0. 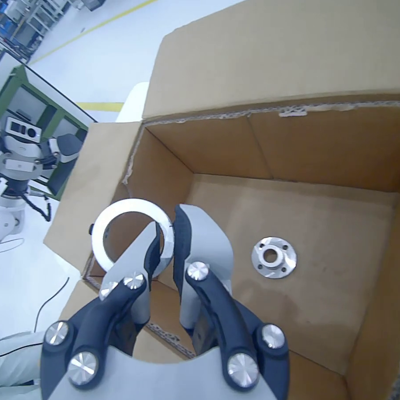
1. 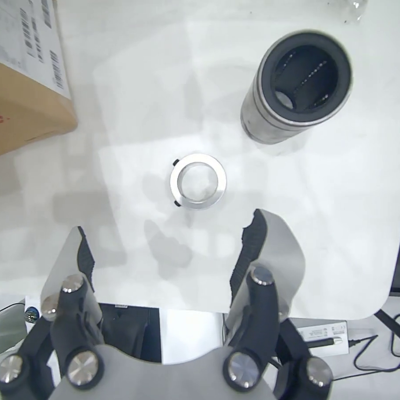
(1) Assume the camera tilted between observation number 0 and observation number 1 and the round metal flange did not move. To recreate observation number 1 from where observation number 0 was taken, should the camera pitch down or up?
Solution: down
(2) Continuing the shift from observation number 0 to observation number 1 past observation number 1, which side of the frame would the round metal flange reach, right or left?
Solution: left
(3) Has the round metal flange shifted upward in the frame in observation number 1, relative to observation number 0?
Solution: yes
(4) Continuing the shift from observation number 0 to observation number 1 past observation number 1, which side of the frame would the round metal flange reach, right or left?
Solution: left
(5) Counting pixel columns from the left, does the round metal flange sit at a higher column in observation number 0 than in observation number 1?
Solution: yes
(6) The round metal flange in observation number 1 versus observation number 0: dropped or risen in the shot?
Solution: risen
